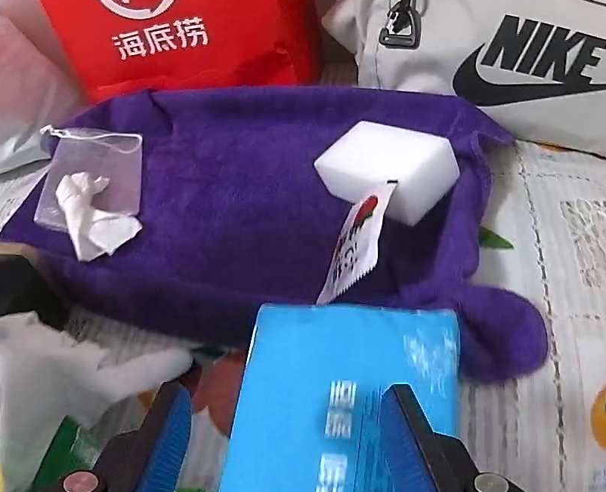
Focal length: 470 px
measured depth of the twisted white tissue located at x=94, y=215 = 0.329 meters
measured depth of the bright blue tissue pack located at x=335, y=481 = 0.144 meters
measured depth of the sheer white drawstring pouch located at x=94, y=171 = 0.363 meters
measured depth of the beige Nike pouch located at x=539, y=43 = 0.278 meters
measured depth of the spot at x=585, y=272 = 0.248 meters
